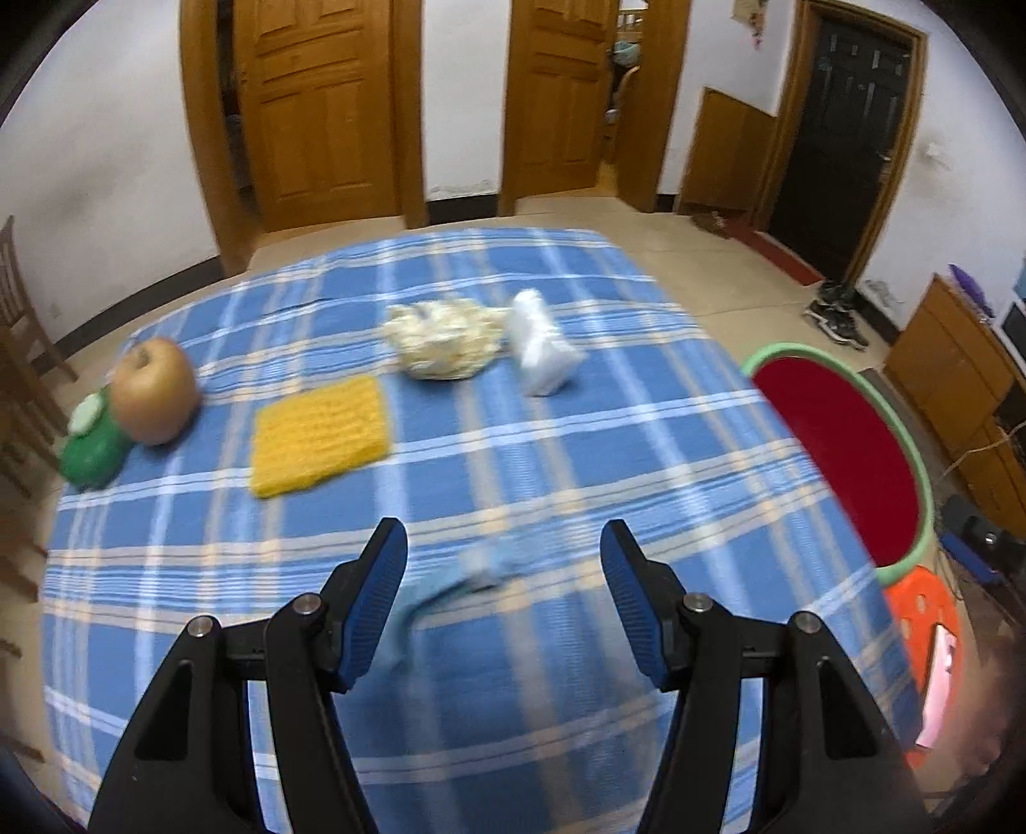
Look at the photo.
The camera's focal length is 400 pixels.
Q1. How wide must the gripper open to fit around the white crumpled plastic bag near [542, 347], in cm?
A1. 3.4 centimetres.

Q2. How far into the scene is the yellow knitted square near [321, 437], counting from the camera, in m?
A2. 0.189 metres.

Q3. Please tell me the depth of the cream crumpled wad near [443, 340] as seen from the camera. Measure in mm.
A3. 204 millimetres.

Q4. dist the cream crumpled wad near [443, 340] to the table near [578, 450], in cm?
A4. 9.2 centimetres.

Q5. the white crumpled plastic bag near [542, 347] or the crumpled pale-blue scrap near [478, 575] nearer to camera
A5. The crumpled pale-blue scrap.

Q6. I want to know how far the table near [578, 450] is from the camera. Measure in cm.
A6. 21.0 centimetres.

